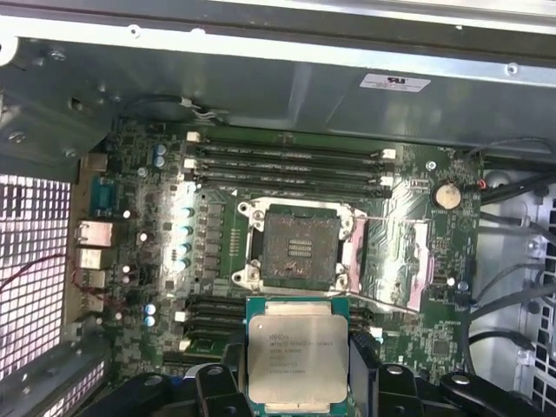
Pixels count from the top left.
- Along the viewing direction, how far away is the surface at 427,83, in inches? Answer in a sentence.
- From where the picture was taken, the surface at 427,83 is about 6.3 in away.
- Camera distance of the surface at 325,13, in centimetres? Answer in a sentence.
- The surface at 325,13 is at a depth of 12.2 cm.
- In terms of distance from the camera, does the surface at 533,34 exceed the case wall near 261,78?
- no
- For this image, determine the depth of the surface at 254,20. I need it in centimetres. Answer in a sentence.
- The surface at 254,20 is at a depth of 12.2 cm.
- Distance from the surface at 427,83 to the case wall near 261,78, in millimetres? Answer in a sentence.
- The surface at 427,83 lies at a distance from the case wall near 261,78 of about 80 mm.
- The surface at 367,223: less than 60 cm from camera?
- yes
